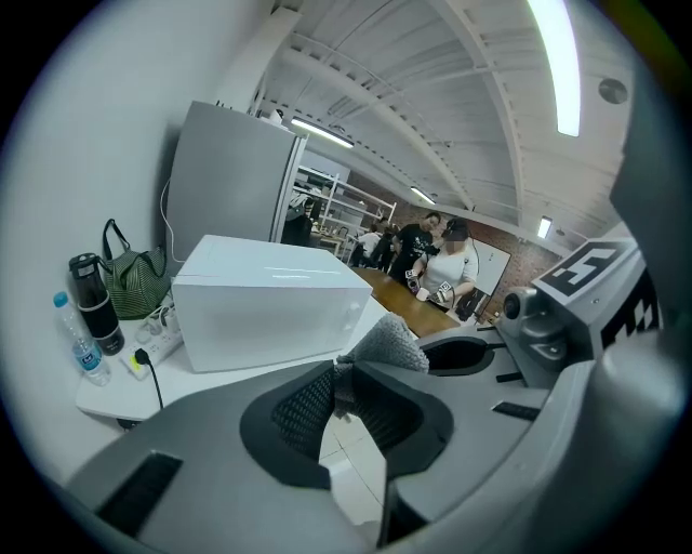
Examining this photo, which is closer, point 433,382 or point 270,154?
point 433,382

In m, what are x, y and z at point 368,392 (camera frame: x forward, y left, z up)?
(0.080, -0.012, -0.067)

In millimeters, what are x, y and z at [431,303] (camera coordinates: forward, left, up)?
(1192, -677, -234)

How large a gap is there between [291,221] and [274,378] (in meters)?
1.81

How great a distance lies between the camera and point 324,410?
86 mm

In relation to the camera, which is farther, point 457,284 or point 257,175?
point 457,284

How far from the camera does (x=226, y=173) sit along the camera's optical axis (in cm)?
52.7

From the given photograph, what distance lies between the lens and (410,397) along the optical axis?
0.182ft

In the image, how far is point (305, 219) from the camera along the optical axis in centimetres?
166.1

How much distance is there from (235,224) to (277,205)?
21.6 cm

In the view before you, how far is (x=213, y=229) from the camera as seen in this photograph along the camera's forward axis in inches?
22.93

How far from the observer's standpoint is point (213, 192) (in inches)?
20.68

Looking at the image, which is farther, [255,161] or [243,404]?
[255,161]

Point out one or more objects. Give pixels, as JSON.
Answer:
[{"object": "grey cloth", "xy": [388, 340]}]

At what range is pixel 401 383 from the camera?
0.07 m

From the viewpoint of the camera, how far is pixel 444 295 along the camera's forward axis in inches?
42.70

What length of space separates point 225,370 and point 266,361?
9.8cm

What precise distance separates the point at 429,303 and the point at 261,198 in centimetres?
130.8
